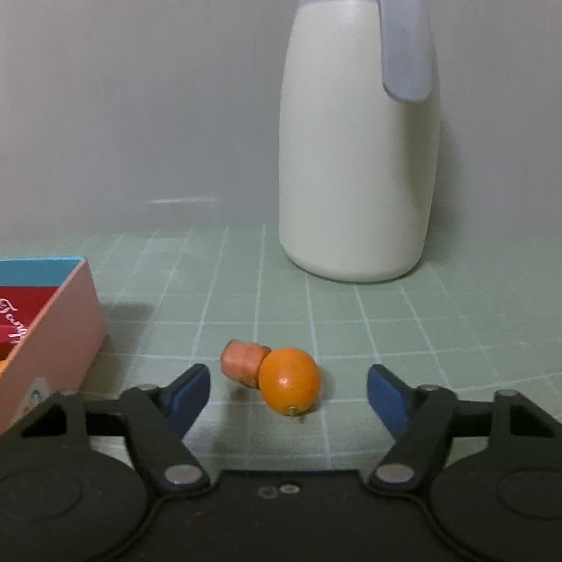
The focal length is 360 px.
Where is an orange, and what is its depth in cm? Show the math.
Location: (289, 375)
Opposite edges: (289, 347), (289, 415)
Apparent size = 415 − 347 = 68 px
Real size ≈ 3.3 cm
Distance from the camera = focal length × real size / apparent size = 360 × 3.3 / 68 = 17.5 cm
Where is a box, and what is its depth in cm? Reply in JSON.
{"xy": [3, 297], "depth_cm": 20.1}
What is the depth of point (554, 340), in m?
0.215
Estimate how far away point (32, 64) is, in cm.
29.9
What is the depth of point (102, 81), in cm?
32.4
